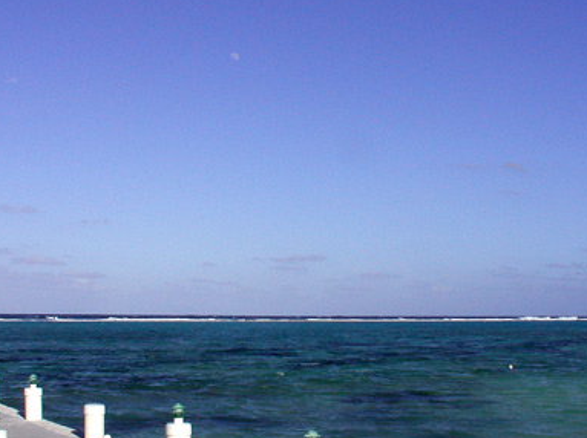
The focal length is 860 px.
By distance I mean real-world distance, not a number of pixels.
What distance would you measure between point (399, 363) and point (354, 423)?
3155 cm

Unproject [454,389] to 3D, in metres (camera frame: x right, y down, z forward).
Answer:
(7.04, 7.50, 37.65)

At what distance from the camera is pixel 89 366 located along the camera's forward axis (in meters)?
51.9

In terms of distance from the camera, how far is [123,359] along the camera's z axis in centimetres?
6079

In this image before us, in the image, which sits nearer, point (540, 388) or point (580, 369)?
point (540, 388)

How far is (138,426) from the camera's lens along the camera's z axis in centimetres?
2485

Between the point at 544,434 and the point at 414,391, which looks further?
the point at 414,391

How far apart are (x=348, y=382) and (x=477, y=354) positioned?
99.5 feet

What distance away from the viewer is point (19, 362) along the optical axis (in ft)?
184

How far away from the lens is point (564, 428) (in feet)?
82.1

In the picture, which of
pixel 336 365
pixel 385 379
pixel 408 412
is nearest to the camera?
pixel 408 412

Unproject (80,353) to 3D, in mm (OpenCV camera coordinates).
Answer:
(-17013, 10735, 68240)

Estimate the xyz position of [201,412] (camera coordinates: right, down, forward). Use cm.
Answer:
(-305, 644, 2834)

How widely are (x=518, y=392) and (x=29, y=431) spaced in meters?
25.9

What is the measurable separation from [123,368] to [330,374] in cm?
1283

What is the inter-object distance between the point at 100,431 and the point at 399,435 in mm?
11666

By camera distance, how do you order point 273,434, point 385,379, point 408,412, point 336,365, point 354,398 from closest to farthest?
1. point 273,434
2. point 408,412
3. point 354,398
4. point 385,379
5. point 336,365

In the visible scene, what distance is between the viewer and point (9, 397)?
108 feet

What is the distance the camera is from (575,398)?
3337 cm

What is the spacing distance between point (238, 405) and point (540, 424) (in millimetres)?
10735

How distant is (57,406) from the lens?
2994cm

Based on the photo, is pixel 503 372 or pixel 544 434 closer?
pixel 544 434
